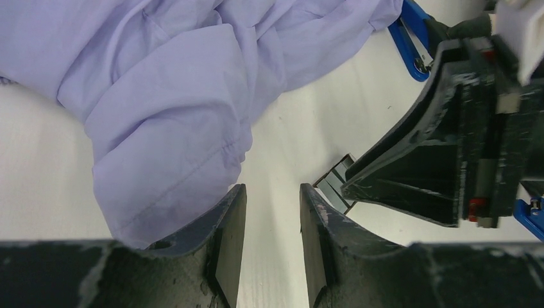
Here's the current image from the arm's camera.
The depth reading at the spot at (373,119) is 0.340 m.
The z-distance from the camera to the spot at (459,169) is 0.150 m.
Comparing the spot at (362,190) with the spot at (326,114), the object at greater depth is the spot at (326,114).
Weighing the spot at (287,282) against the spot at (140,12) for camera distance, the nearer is the spot at (140,12).
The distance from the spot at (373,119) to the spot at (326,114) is 0.071 m.
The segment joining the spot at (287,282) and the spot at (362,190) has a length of 0.094 m.
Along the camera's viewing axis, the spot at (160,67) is 0.162 m out.
